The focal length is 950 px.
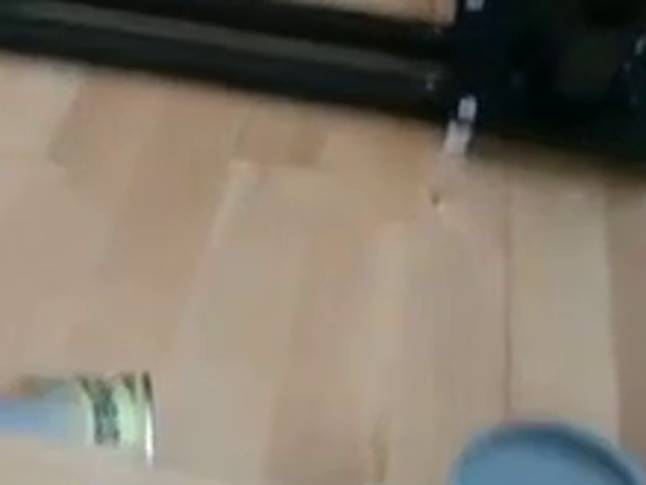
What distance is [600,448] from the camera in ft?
1.05

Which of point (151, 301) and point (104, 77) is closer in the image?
point (151, 301)

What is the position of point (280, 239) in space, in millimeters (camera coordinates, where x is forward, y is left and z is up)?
(472, 22, 1)

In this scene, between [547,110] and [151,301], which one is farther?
[547,110]

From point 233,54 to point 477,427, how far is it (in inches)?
10.06

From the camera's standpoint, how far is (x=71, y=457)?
21.3 cm

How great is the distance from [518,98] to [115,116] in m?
0.21

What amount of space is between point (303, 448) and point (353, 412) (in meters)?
0.03

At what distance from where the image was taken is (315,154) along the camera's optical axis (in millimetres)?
522

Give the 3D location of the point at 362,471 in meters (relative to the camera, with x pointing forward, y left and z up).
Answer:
(0.384, -0.015, -0.092)

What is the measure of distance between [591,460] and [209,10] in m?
0.36

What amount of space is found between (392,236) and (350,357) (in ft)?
0.27

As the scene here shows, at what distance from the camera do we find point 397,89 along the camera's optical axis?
0.55m

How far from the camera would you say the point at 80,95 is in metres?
0.53

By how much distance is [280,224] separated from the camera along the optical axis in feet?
1.58

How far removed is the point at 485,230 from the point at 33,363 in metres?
0.23

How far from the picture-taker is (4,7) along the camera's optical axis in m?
0.55

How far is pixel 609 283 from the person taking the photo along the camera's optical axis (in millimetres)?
482

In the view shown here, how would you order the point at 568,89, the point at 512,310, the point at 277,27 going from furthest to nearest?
the point at 277,27, the point at 568,89, the point at 512,310

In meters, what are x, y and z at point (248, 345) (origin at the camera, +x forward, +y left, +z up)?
(0.422, 0.034, -0.046)

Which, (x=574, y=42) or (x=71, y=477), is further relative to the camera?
(x=574, y=42)

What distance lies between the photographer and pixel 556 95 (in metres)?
0.53

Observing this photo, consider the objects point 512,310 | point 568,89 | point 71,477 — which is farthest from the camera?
point 568,89
